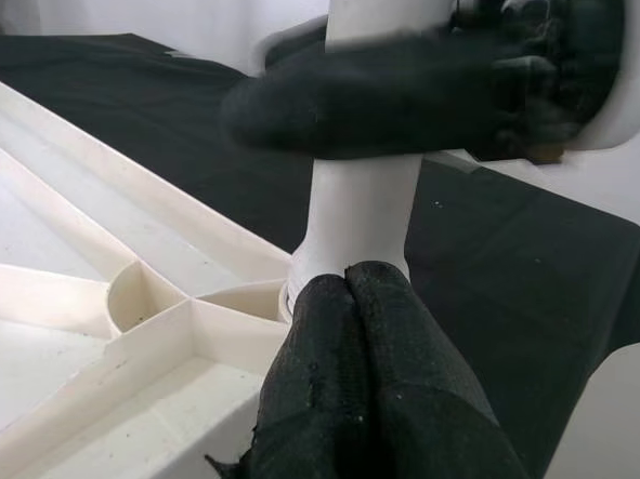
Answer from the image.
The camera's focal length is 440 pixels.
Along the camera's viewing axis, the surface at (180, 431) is 0.14 metres out.
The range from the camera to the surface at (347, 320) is 0.07 metres.
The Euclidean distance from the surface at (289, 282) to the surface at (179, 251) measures 0.07 metres.
